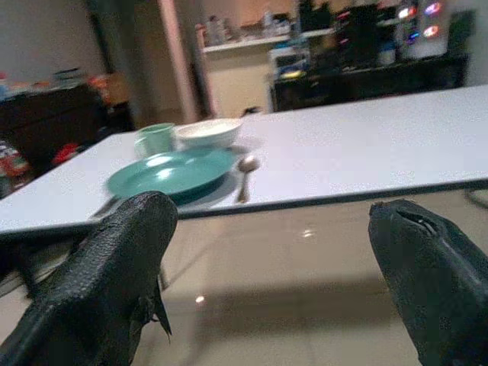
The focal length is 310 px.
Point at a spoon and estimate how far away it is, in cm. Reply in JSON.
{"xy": [248, 164], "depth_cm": 60.1}
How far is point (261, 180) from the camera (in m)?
0.547
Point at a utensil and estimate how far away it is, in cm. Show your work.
Pixel: (173, 173)
Endpoints: (106, 183), (232, 165)
Size in the image = sqrt((232 - 106)**2 + (183 - 165)**2) = 127 px
Physical size ~ 22.6 cm
Depth = focal length * physical size / size in the image = 310 * 22.6 / 127 = 55.2 cm
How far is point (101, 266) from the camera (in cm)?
6.1
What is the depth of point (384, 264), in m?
0.092
